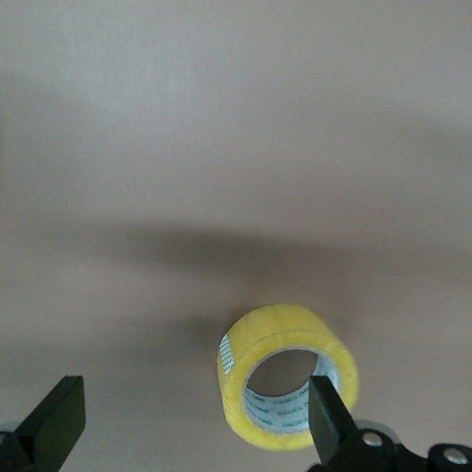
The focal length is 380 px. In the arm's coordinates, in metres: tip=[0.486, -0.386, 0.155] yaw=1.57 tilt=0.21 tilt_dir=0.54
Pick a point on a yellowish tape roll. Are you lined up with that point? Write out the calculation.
Yellowish tape roll: at (269, 422)
Going straight down, the gripper lands at: (187, 268)
Gap right in the image: about 0.062 m
Gap up in the image: about -0.129 m
Image right, in the arm's axes = (cos(yaw), sin(yaw)) = (cos(1.57), sin(1.57)) = (0.001, 1.000)
Image up, in the arm's axes = (-sin(yaw), cos(yaw)) = (-1.000, 0.001)
Move = gap right * image right + gap up * image up = 0.062 * (0.001, 1.000) + (-0.129) * (-1.000, 0.001) = (0.129, 0.062) m
Goal = tip + move = (0.486, -0.386) + (0.129, 0.062) = (0.615, -0.324) m
Distance to move = sqrt(0.129^2 + 0.062^2) = 0.143 m
Lined up (within 0.02 m)? 0.143 >= 0.02, so no
